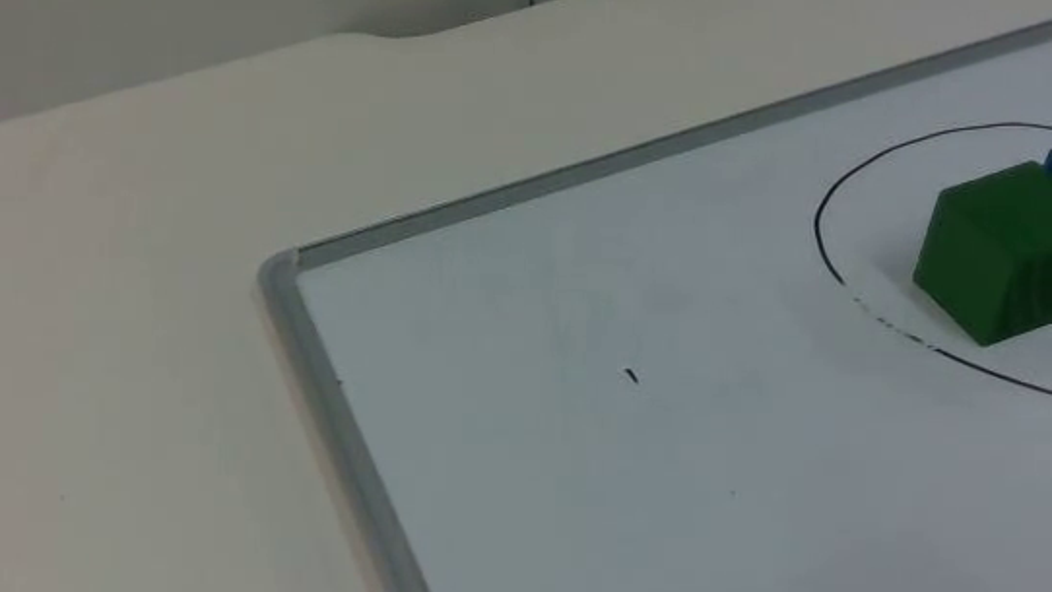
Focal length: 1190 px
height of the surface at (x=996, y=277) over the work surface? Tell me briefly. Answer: Its height is 39 mm.
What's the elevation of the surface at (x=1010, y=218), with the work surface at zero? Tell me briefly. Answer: Its height is 54 mm.
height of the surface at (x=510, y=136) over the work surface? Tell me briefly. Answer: Its height is 0 mm.
